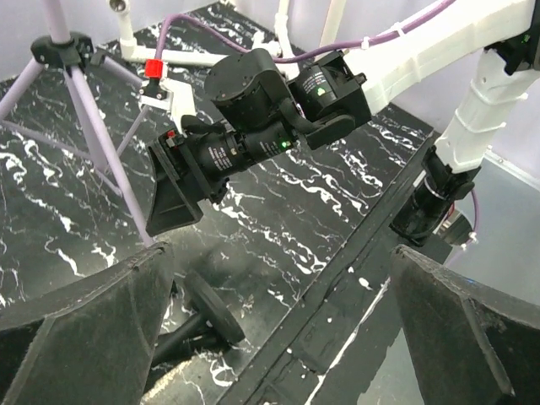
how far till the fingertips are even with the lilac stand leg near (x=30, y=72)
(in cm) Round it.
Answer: around 31cm
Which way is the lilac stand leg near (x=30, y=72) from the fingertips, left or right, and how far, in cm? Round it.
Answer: left by 30cm
